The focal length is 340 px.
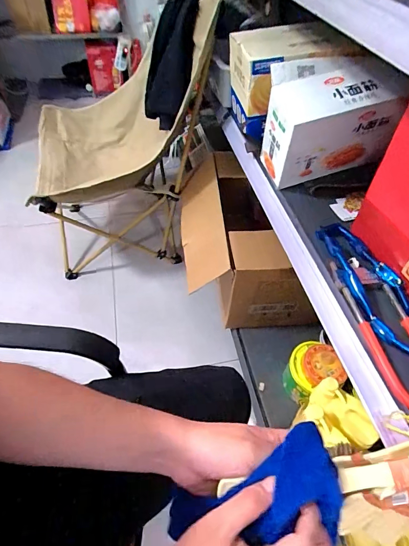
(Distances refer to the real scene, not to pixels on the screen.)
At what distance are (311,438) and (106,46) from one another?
233.0 cm

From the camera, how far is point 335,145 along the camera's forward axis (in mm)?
665

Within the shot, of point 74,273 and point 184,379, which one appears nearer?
point 184,379

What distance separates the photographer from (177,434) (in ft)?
1.061

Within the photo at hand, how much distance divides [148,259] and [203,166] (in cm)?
44.9

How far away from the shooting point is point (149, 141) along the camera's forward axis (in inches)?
47.55

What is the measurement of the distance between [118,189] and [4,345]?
2.466 ft

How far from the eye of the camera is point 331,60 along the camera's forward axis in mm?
667

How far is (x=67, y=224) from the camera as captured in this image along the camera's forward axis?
1.326 m

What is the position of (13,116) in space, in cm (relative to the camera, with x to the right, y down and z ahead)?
(-96.6, -79.8, 174.0)

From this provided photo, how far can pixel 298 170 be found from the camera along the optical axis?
708 mm

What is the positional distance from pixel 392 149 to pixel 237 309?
0.578 m

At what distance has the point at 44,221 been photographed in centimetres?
141.8

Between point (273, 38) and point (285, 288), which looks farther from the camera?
point (285, 288)

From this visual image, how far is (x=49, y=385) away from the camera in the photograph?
1.192 ft

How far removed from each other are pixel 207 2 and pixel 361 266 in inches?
28.05

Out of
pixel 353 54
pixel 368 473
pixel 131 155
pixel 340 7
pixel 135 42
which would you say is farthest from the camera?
pixel 135 42

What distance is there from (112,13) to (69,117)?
0.786 m

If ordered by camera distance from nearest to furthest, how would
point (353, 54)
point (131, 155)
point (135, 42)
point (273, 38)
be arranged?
point (353, 54), point (273, 38), point (131, 155), point (135, 42)

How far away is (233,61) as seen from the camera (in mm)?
793

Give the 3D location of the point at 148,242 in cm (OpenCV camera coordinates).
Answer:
(-24.2, -13.5, 150.4)

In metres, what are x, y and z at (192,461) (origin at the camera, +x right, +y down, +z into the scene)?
(-0.010, 0.168, 0.317)

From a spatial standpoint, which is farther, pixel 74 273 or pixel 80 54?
pixel 80 54
